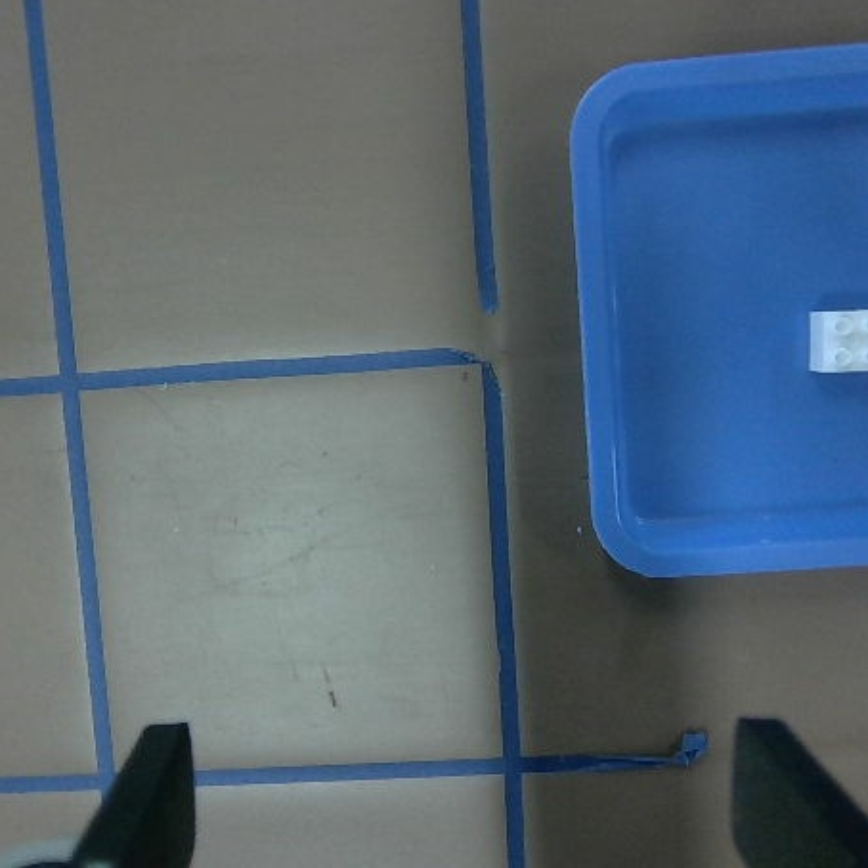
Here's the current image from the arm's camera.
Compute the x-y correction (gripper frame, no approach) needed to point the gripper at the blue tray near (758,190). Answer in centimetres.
The in-plane displacement from the gripper axis to the blue tray near (758,190) amounts to 18.2 centimetres to the right and 14.4 centimetres up.
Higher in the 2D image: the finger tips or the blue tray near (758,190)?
The blue tray near (758,190) is higher in the 2D image.
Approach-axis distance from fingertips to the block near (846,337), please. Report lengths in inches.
The forward offset of the block near (846,337) from the gripper's fingertips along the gripper's pointing direction is 12.3 inches.
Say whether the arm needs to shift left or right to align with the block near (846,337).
Measured against the claw, the block near (846,337) lies right.
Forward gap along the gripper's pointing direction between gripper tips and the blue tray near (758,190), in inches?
The blue tray near (758,190) lies ahead of the gripper tips, along the gripper axis, by 13.2 inches.
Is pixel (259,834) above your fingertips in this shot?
No.
